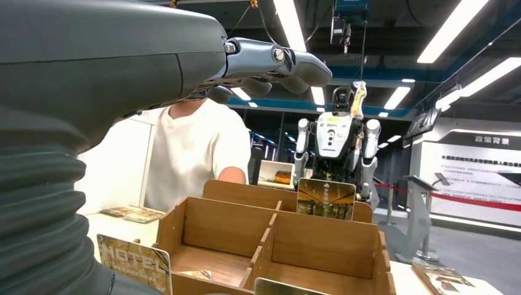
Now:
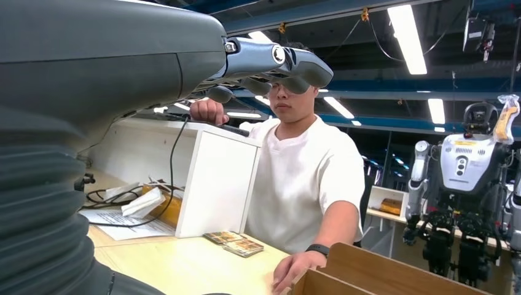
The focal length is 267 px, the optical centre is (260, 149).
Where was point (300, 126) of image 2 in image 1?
[191, 106]
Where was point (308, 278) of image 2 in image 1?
[188, 203]
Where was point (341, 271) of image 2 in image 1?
[212, 197]
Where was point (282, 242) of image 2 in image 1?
hidden
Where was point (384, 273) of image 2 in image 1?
[238, 192]
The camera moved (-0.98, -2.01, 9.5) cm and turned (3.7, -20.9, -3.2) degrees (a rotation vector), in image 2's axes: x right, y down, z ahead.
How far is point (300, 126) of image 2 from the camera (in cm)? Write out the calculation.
In image 1: (191, 106)
Lens distortion: small
Without the rotation = (191, 106) rotated by (-3.7, 20.9, 3.2) degrees = (292, 124)
Disparity in x = 292 - 300 = -8 px, too small to triangulate
Depth by eye: about 86.0 cm
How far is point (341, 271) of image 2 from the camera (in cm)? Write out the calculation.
In image 1: (212, 197)
Lens distortion: small
Without the rotation = (212, 197) rotated by (-3.7, 20.9, 3.2) degrees = (307, 215)
Disparity in y = 215 - 271 = -56 px
Pixels from centre = 215 - 149 = 66 px
Depth = (focal length * move down - pixels from centre * move ahead) / disparity = (267 * (-2.01) - 66 * 9.5) / (-56) = (-536.67 - 627) / (-56) = -1163.67 / (-56) = 20.8 cm
